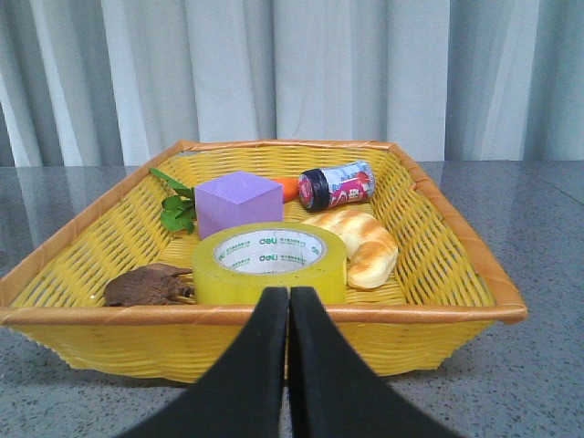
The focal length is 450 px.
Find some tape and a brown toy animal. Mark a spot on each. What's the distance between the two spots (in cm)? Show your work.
Tape: at (244, 259), depth: about 35.1 cm
Brown toy animal: at (151, 285), depth: about 31.0 cm
Difference in the image plane: about 6.1 cm
Depth difference = 35.1 - 31.0 = 4.1 cm
Distance = sqrt(difference in the image plane^2 + depth difference^2) = sqrt(6.1^2 + 4.1^2) = 7.3 cm
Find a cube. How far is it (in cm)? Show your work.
Pixel: (238, 198)
Edge pixels: (196, 210), (282, 190)
Size in the image = sqrt((282 - 196)^2 + (210 - 190)^2) = 88 px
True size: about 8.3 cm
Distance = focal length * true size / size in the image = 450 * 8.3 / 88 = 42.4 cm
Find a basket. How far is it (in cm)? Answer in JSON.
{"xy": [447, 289], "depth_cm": 28.8}
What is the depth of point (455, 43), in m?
0.674
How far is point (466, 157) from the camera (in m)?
0.724
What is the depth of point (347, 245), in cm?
38.3
